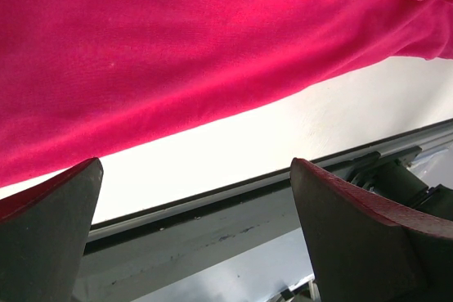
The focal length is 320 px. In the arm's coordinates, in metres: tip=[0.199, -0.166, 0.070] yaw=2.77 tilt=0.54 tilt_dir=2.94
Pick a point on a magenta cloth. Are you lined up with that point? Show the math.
Magenta cloth: pixel (87, 40)
Going straight down, the gripper lands at: (147, 100)
Error right in the picture ≈ -0.022 m
Error up in the picture ≈ 0.044 m
Picture right, in the arm's axes = (cos(yaw), sin(yaw)) = (cos(2.77), sin(2.77)) = (-0.932, 0.363)
Picture up, in the arm's axes = (-sin(yaw), cos(yaw)) = (-0.363, -0.932)
Move = error right × picture right + error up × picture up = -0.022 × (-0.932, 0.363) + 0.044 × (-0.363, -0.932) = (0.005, -0.049) m
Goal = tip + move = (0.199, -0.166) + (0.005, -0.049) = (0.204, -0.215) m
Length of the move = √(0.005² + (-0.049)²) = 0.049 m
Lined up (within 0.02 m)? 0.049 ≥ 0.02, so no
